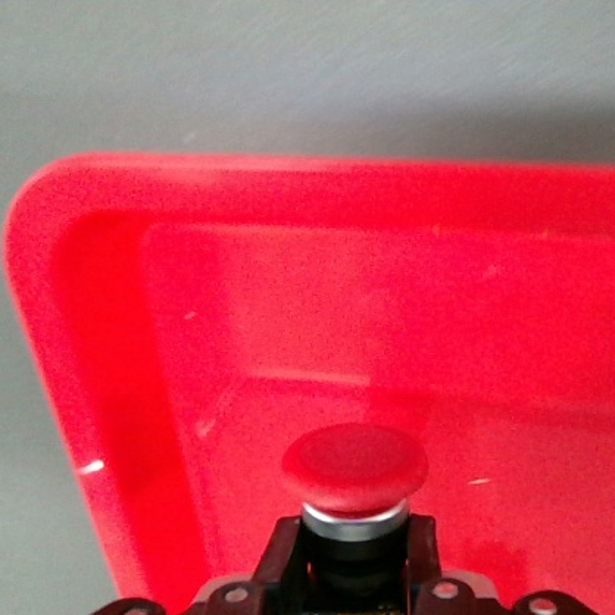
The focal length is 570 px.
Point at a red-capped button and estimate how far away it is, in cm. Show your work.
Position in the image: (350, 470)
Edges: (284, 470), (425, 470)
Size in pixels = 425 - 284 = 141 px
Real size ~ 3.6 cm
Distance from the camera = focal length * real size / size in pixels = 570 * 3.6 / 141 = 14.6 cm
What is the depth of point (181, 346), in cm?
19.6
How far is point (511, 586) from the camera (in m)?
0.230
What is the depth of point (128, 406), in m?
0.196
